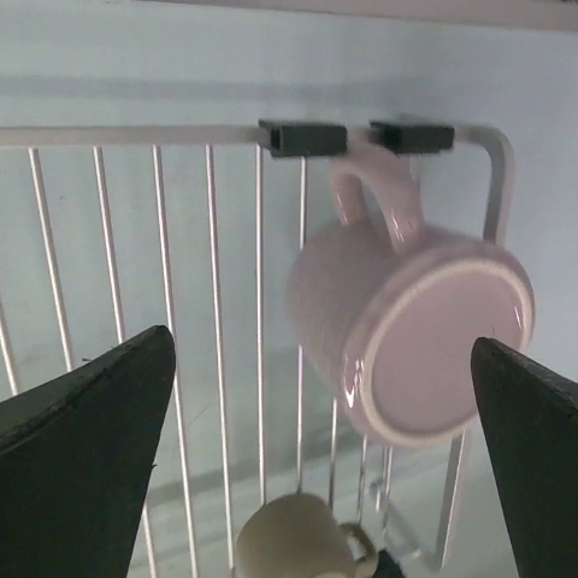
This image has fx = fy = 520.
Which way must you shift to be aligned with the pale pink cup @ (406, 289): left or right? right
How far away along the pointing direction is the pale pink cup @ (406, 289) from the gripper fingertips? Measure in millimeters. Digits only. 47
